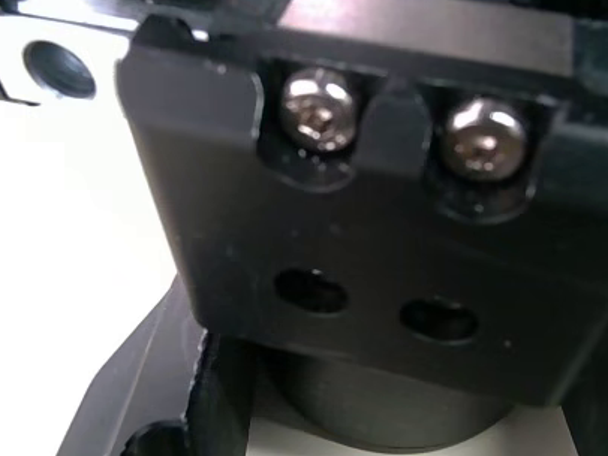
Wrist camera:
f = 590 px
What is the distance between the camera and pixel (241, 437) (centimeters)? 7.4 cm or so.
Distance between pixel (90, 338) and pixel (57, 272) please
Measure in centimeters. Around 1.5 cm.
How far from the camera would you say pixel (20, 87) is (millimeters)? It's roughly 62 mm from the lens.
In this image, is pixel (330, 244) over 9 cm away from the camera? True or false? false
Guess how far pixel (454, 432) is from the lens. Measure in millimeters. That's 84 mm.
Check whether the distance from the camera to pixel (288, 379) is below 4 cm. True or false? false
